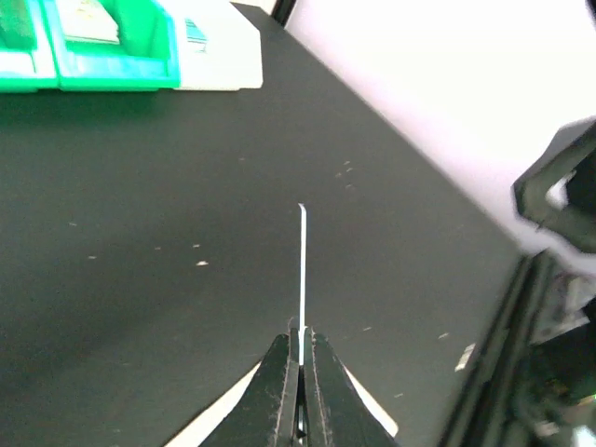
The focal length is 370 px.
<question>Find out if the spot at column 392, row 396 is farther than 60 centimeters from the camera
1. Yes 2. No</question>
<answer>2. No</answer>
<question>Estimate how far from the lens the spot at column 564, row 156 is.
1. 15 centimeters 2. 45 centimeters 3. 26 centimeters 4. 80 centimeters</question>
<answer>1. 15 centimeters</answer>
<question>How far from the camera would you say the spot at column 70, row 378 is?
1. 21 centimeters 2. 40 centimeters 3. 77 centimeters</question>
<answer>1. 21 centimeters</answer>
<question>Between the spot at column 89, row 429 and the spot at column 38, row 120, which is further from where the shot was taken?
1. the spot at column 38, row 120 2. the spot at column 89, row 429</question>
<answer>1. the spot at column 38, row 120</answer>
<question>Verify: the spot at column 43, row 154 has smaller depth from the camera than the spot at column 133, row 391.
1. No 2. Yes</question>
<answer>1. No</answer>
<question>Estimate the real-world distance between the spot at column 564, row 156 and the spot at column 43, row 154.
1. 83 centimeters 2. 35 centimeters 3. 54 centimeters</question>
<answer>2. 35 centimeters</answer>
